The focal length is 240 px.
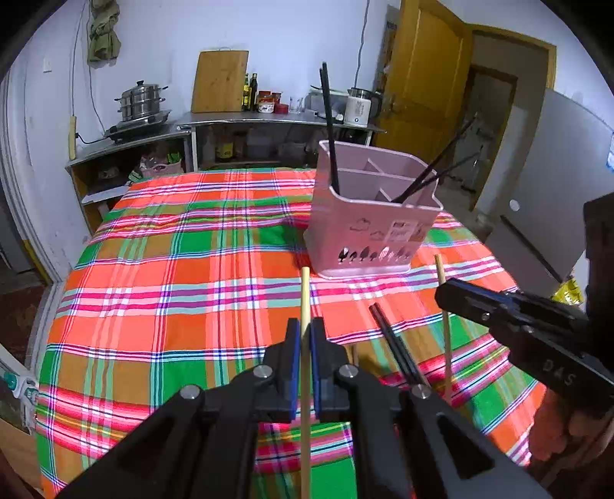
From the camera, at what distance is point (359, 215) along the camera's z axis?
0.231m

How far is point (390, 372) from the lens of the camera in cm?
20.4

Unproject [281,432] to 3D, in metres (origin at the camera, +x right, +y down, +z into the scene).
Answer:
(-0.018, 0.136, 0.155)

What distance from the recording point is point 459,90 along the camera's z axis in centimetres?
120.5

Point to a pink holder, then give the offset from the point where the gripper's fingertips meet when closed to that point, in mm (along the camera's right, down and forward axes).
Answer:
(368, 234), offset (73, -67, 124)

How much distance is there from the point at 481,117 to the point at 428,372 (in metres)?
4.131

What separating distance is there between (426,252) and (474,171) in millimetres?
3988

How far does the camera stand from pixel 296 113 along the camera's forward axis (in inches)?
51.93

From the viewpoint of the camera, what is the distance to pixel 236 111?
1.206 metres

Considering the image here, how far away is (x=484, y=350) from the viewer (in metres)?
0.224

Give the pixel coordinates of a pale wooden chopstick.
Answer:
(305, 296)

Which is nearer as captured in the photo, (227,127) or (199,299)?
(199,299)

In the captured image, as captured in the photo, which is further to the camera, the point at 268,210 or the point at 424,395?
the point at 268,210

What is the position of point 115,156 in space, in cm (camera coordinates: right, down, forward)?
(-103.8, -59.1, 89.0)

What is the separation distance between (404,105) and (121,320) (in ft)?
5.783

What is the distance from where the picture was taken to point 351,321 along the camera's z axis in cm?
24.4

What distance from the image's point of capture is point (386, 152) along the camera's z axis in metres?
0.278

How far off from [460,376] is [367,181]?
0.249 meters

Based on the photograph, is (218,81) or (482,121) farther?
(482,121)
